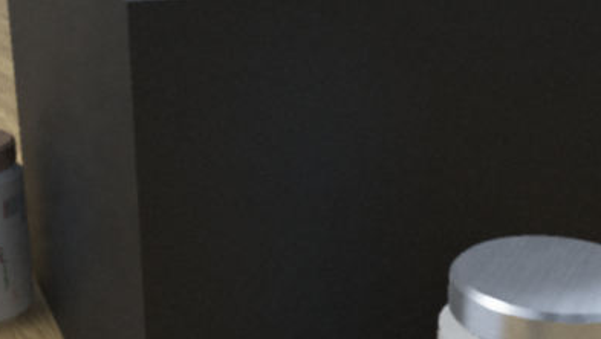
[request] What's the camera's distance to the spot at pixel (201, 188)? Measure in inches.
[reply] 15.1
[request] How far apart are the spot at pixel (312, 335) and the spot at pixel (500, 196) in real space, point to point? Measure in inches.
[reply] 3.9
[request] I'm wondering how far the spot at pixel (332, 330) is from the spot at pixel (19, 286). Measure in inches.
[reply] 10.0
